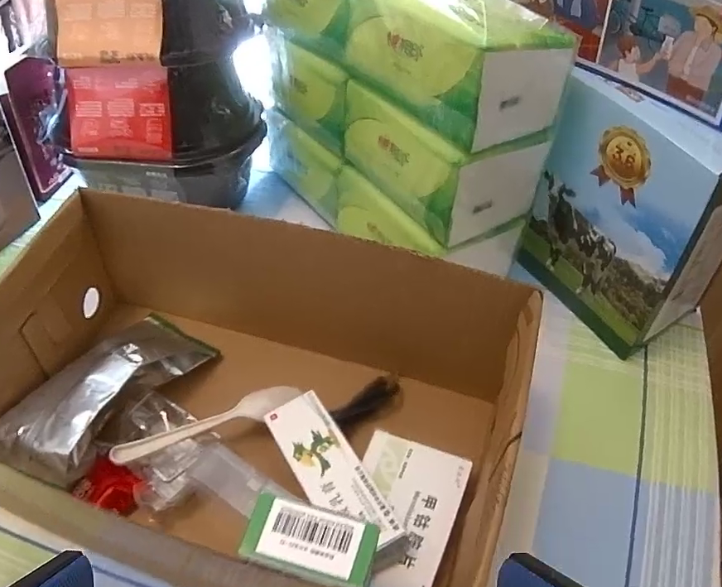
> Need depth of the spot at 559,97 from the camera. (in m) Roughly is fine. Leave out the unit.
0.41
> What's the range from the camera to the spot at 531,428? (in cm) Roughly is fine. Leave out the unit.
45
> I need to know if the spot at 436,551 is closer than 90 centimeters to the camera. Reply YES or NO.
YES
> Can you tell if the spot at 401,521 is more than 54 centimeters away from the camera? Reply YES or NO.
NO
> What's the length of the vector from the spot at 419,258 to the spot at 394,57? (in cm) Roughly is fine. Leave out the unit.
14
